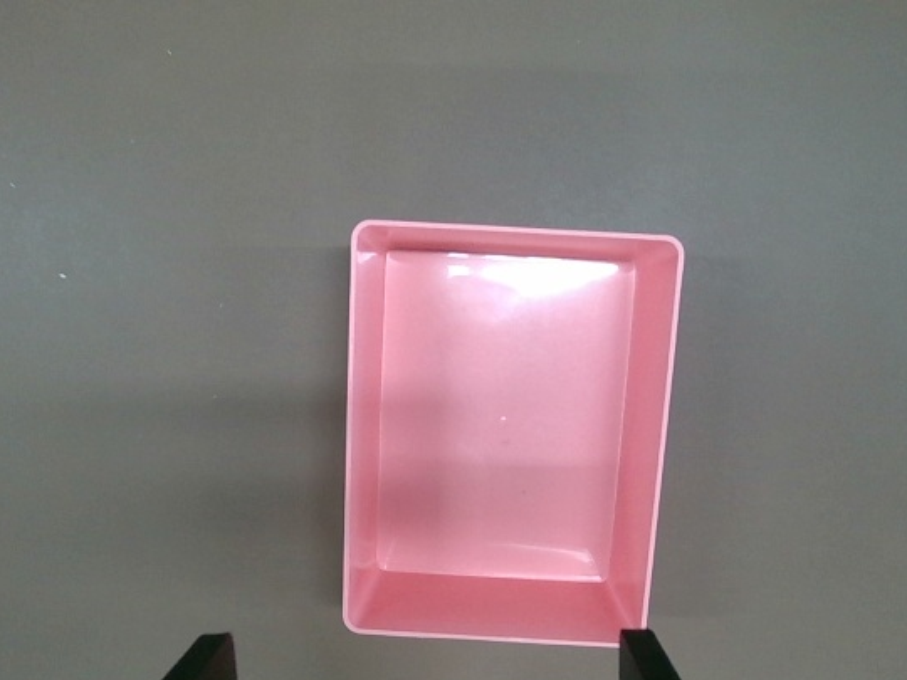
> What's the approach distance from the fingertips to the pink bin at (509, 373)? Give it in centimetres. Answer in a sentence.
Ignoring sideways offset, the pink bin at (509, 373) is ahead of the fingertips along the gripper's axis by 42.3 cm.
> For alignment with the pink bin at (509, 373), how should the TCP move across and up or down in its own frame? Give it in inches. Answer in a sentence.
The in-plane displacement from the gripper axis to the pink bin at (509, 373) amounts to 2.0 in right and 1.6 in up.
